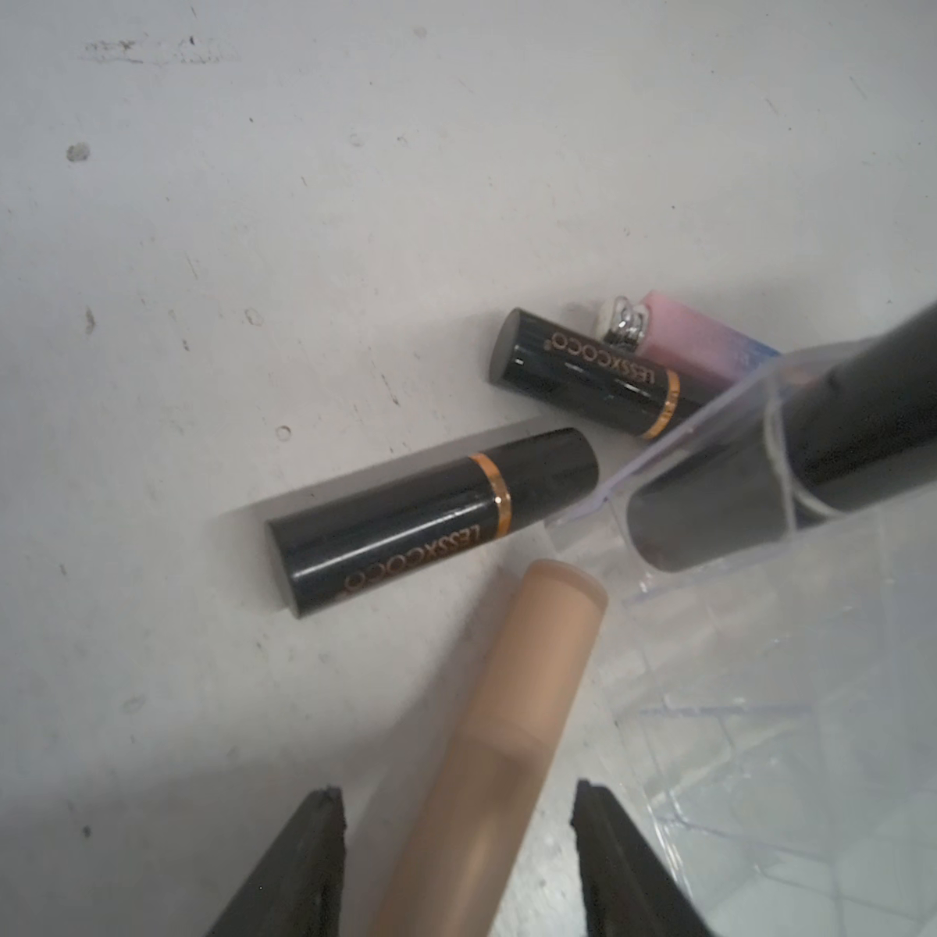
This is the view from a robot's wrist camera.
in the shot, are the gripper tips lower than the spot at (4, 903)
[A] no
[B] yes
[A]

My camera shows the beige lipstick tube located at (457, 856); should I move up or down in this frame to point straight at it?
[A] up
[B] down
[B]

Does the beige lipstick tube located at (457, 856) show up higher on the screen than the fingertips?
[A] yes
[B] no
[B]

